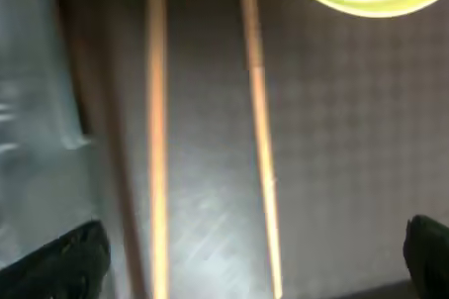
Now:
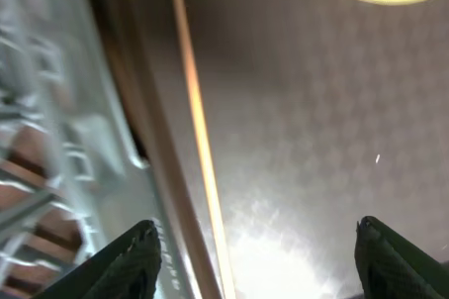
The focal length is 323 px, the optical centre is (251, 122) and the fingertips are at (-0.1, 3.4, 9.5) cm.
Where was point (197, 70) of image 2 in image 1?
[167, 33]
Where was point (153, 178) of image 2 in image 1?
[92, 161]
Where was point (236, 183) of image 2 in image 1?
[186, 175]
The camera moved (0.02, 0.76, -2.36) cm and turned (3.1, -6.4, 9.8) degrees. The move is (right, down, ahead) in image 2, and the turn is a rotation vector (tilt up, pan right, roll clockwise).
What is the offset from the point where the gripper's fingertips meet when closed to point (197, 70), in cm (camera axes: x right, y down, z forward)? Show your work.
Match in image 1: (167, 33)
Lens distortion: small
With the camera's turn undone = (167, 33) rotated by (-3.1, 6.4, -9.8) degrees = (193, 65)
Shift in y = 65 − 70 = -5 px, too small to triangulate
Depth by eye ≈ 22.1 cm
Right of the camera = (x − centre x) × depth / focal length = (197 − 251) × 22.1 / 323 = -3.7 cm
Down from the camera = (y − centre y) × depth / focal length = (70 − 122) × 22.1 / 323 = -3.6 cm
Offset = (right, down, depth) − fingertips = (-3.7, -3.6, 22.1) − (-0.1, 3.4, 9.5) = (-3.6, -7.0, 12.6) cm
Between the fingers? no
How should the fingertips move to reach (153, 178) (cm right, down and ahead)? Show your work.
Match in image 1: (92, 161)
Lens distortion: small
With the camera's turn undone = (92, 161) rotated by (-3.1, 6.4, -9.8) degrees = (143, 199)
Shift in y = 199 − 178 = 21 px
Pixels from centre = 199 − 122 = 77 px
Depth = (focal length × move down − pixels from centre × move ahead) / shift = (323 × 0.76 − 77 × (-2.36)) / 21 = (245.48 − (-181.72)) / 21 = 427.2 / 21 = 20.3 cm
Right of the camera = (x − centre x) × depth / focal length = (153 − 251) × 20.3 / 323 = -6.2 cm
Down from the camera = (y − centre y) × depth / focal length = (178 − 122) × 20.3 / 323 = 3.5 cm
Offset = (right, down, depth) − fingertips = (-6.2, 3.5, 20.3) − (-0.1, 3.4, 9.5) = (-6.1, 0.1, 10.8) cm
Between the fingers? no
